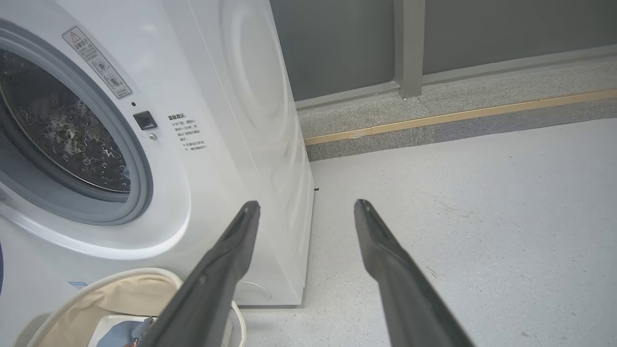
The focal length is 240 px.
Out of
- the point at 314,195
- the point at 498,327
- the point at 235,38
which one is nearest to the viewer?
the point at 235,38

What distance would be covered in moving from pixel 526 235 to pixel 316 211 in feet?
1.816

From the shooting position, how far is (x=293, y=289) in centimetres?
48.2

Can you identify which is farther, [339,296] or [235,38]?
[339,296]

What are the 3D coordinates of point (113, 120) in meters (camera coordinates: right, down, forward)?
(-0.252, -0.067, 0.304)

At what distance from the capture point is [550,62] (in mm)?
1014

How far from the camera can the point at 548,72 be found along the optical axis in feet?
3.241

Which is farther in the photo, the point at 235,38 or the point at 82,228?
the point at 82,228

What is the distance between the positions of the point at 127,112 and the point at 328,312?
0.524m

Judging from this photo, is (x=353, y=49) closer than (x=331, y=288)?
No

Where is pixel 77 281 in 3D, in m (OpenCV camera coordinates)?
(-0.563, 0.269, 0.557)

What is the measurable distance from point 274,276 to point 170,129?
319 mm

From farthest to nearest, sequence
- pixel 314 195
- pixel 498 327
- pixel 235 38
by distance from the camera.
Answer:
pixel 314 195 → pixel 498 327 → pixel 235 38

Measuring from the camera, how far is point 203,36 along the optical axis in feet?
0.888

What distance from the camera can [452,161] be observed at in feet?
2.781

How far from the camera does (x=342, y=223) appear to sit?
28.39 inches

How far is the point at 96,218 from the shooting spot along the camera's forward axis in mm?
429

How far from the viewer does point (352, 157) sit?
1.009 metres

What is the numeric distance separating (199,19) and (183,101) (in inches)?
3.86

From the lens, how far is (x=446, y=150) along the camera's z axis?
907 millimetres

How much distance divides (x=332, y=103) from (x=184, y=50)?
99.5 cm

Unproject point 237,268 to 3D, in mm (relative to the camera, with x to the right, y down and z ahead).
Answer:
(-24, 33, 82)

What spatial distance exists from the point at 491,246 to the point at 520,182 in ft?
0.922
